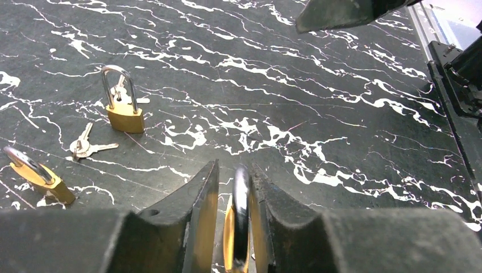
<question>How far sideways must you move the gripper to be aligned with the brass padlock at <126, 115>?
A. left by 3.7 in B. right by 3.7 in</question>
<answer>A</answer>
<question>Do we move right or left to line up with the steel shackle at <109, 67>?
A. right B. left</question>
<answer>B</answer>
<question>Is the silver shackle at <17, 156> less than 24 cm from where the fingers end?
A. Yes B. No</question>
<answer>A</answer>
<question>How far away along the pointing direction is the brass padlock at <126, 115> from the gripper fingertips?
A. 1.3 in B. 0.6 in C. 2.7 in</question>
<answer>C</answer>
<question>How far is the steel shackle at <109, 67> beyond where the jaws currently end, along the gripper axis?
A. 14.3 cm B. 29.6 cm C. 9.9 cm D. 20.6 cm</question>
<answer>A</answer>
